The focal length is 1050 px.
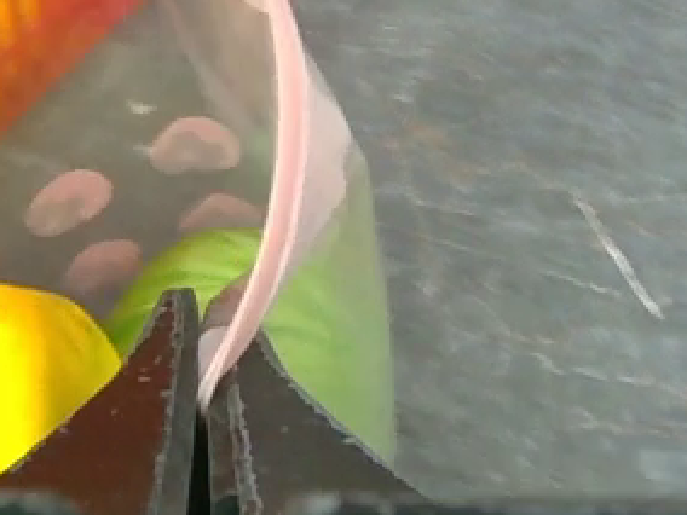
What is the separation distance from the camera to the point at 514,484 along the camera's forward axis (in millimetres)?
442

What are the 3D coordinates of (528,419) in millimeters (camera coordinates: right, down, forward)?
(75, 67, 455)

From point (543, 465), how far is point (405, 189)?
13.6 centimetres

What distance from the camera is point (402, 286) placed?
47.3 centimetres

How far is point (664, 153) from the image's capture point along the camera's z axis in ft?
1.713

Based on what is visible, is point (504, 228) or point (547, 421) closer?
point (547, 421)

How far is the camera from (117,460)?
86mm

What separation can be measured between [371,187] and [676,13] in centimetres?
19.8

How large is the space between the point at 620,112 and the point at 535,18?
6.7 cm

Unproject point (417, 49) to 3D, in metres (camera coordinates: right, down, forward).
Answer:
(0.036, -0.105, 0.531)

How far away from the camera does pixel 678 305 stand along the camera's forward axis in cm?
48.8

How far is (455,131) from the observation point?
513 millimetres

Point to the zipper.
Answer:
[291,117]

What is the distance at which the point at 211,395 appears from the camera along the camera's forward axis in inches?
4.12

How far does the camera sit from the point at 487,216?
49.5 cm
